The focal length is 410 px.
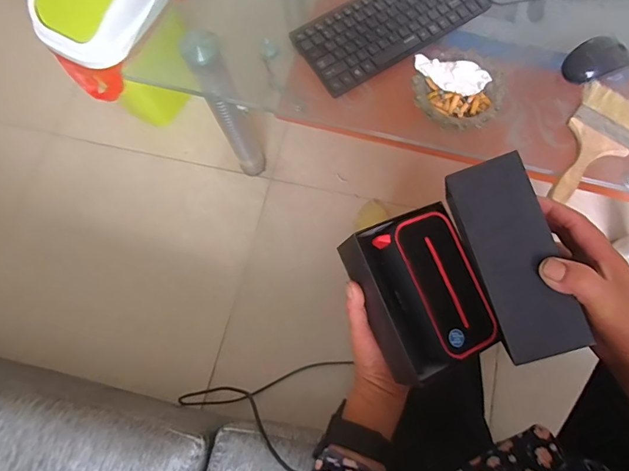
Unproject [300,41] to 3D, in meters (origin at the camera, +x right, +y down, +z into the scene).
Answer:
(-0.018, -0.287, 0.615)

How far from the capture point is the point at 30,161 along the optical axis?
114.9 centimetres

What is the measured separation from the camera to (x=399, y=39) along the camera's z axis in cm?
61.8

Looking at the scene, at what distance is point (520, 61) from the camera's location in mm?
760

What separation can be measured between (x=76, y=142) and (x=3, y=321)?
470 mm

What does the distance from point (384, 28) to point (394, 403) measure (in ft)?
1.73

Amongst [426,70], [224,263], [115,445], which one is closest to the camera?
[115,445]

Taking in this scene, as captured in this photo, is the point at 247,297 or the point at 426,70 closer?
the point at 426,70

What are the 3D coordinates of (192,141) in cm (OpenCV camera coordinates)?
(-31.7, -25.0, 112.4)

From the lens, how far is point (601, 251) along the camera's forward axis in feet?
1.01

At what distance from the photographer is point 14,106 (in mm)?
1209

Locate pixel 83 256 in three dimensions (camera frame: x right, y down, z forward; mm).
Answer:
(-550, 49, 1044)

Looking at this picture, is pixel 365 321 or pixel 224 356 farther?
pixel 224 356

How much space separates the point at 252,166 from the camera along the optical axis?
1038 millimetres

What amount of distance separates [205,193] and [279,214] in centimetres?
19.4

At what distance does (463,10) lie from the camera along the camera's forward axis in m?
0.62

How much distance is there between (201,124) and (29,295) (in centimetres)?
57.5

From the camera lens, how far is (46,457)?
0.50m

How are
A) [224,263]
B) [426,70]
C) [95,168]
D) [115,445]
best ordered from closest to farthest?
[115,445] < [426,70] < [224,263] < [95,168]

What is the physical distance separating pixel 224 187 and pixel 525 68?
2.383ft

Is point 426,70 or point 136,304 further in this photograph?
point 136,304

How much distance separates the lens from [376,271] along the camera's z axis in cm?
41.6

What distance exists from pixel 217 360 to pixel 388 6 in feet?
2.51
